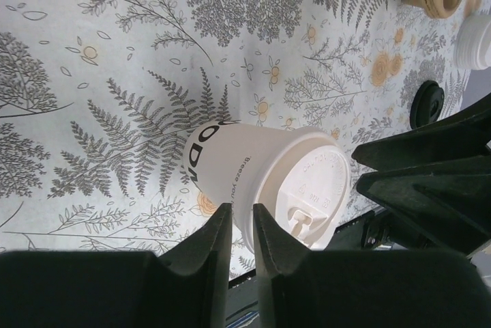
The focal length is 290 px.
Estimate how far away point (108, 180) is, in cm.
21.9
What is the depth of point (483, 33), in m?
0.495
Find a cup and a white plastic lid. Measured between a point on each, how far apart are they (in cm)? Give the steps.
Cup: pixel (253, 164), depth ~ 17.1 cm
White plastic lid: pixel (315, 187), depth ~ 18.2 cm
Offset across the image ~ 4.1 cm
Depth offset = 18.2 - 17.1 = 1.1 cm
Straight-line distance = sqrt(offset across the image**2 + depth offset**2) = sqrt(4.1**2 + 1.1**2) = 4.2 cm
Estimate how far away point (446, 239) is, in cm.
18.9
